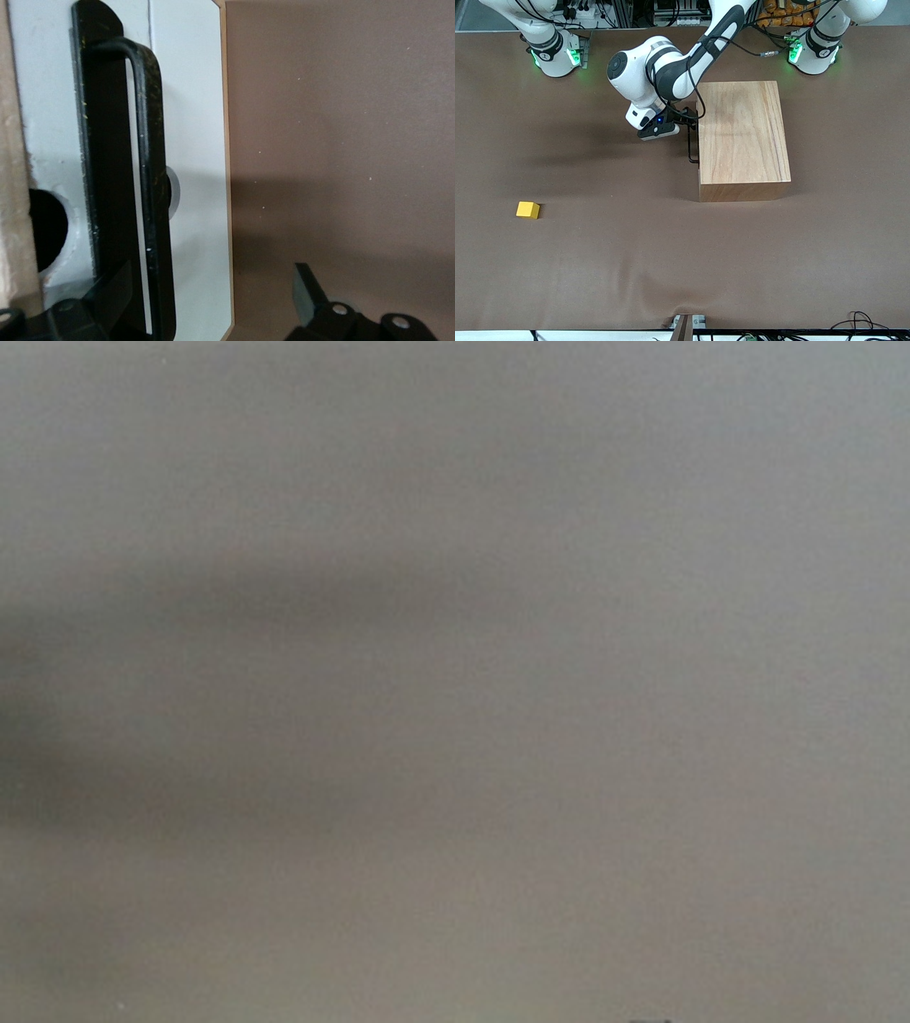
how far is it the surface at 94,809 to the surface at 257,930
[A] 12.8 centimetres [B] 20.7 centimetres [C] 8.0 centimetres [D] 33.3 centimetres

A

Compare the surface at 495,874 with the surface at 104,355: which one is closer to the camera?
[A] the surface at 495,874 [B] the surface at 104,355

B

How much more remote from the camera is the surface at 16,990 than the surface at 751,362?
[A] 19.8 centimetres [B] 14.1 centimetres

A

What's the depth of the surface at 94,809 in this frame?
[A] 60.3 centimetres [B] 36.9 centimetres

A

Compute the norm of the vector from the surface at 16,990 to the surface at 104,355.
[A] 83.5 centimetres [B] 22.8 centimetres [C] 12.0 centimetres [D] 43.7 centimetres

D

How distant is the surface at 495,874 from the surface at 518,871?

1.4 centimetres

depth of the surface at 518,871
[A] 13.5 centimetres [B] 126.5 centimetres [C] 60.0 centimetres [D] 28.5 centimetres

C

Work out how far the surface at 257,930 is from the camera's viewpoint.
[A] 29.6 centimetres [B] 63.4 centimetres

B

